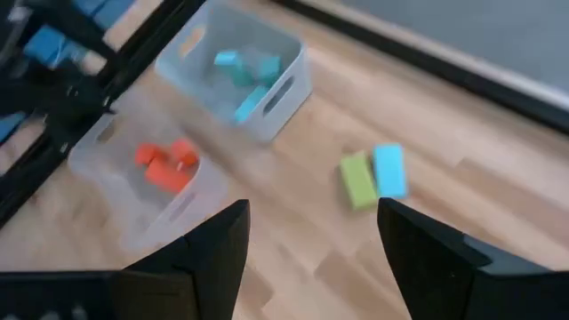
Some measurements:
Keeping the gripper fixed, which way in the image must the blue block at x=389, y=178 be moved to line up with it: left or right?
left
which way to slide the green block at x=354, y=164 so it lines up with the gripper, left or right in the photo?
left
